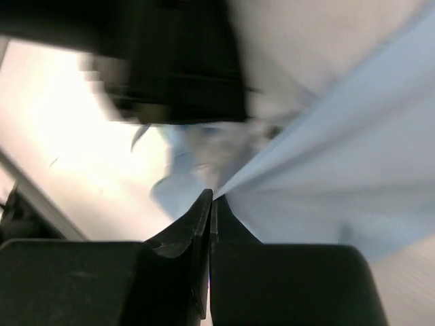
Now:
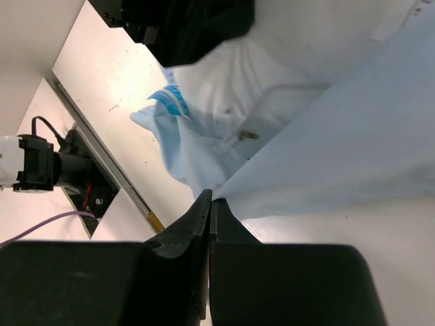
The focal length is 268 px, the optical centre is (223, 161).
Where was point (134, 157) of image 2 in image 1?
[85, 213]
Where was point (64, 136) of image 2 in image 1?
[5, 201]
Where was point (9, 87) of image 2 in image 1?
out of view
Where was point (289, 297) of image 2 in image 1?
on the gripper
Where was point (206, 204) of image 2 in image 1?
on the gripper
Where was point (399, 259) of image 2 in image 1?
hidden
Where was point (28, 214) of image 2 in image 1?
out of view
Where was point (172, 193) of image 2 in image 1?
hidden
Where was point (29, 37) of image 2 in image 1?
out of view
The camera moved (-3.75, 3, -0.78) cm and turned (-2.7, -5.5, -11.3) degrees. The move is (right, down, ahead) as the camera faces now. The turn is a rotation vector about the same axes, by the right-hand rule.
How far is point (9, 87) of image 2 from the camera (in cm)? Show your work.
In image 1: out of view, so can't triangulate
Estimated depth ≈ 60.2 cm
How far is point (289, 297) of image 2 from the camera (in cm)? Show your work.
In image 1: it moves with the camera, so can't triangulate
Estimated depth ≈ 3.0 cm
